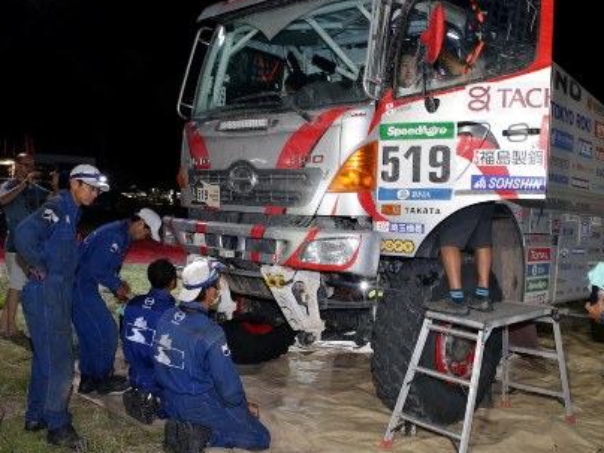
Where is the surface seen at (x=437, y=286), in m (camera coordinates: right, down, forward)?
(0.95, 0.42, 4.48)

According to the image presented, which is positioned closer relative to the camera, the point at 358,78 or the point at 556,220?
the point at 358,78

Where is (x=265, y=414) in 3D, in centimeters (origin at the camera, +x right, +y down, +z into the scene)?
(-27, 138, 473)

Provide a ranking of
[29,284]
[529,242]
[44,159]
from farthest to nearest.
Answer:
[44,159] → [529,242] → [29,284]

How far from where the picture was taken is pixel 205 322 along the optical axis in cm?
396

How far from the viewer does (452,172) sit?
14.0 feet

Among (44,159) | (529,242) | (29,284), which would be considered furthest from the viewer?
(44,159)

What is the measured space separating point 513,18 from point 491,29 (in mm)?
157

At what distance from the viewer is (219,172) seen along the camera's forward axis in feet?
17.0

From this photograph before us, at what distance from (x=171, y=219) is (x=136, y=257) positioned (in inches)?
344

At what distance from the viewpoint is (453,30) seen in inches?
173

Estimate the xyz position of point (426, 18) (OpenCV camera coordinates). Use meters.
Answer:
(0.86, -1.43, 4.40)

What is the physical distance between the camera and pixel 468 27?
4372 millimetres

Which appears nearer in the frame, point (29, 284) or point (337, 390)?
point (29, 284)

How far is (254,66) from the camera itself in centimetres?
546

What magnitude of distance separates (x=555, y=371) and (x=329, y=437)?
9.36 feet

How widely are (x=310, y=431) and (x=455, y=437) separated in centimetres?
110

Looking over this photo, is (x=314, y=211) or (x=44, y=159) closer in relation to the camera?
(x=314, y=211)

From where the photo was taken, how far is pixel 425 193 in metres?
4.29

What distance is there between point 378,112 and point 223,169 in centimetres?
141

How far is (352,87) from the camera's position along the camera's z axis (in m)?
4.57

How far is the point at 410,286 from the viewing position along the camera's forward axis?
14.5 feet

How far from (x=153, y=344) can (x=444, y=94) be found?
2524 millimetres
